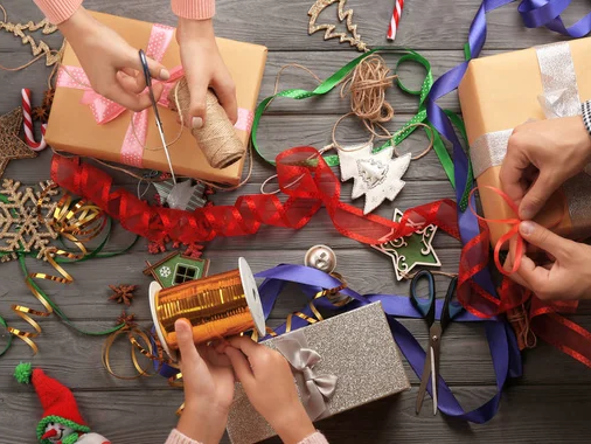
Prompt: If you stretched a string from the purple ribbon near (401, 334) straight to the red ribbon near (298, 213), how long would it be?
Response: 193 millimetres

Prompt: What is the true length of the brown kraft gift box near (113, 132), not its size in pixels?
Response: 245 millimetres

